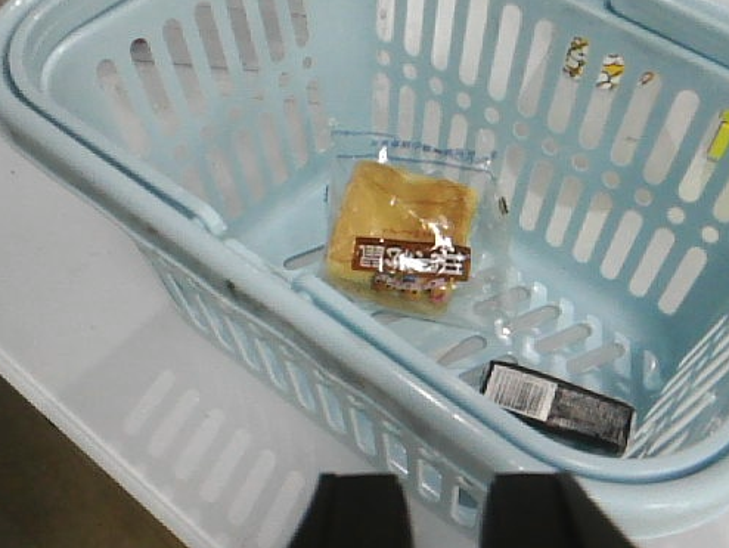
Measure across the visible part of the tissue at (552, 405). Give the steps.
Real span ~ 7.3 cm
Edges: (483, 381), (631, 433)
Apparent span = sqrt((631 - 483)**2 + (433 - 381)**2) = 157 px
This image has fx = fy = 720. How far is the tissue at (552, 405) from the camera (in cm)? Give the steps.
Distance from the camera = focal length * real span / apparent span = 720 * 7.3 / 157 = 33.5 cm
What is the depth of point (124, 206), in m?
0.236
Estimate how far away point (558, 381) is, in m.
0.347
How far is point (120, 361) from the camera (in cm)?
41.1
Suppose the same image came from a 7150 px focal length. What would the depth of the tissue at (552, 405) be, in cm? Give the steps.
Distance from the camera = focal length * real span / apparent span = 7150 * 7.3 / 157 = 332.5 cm
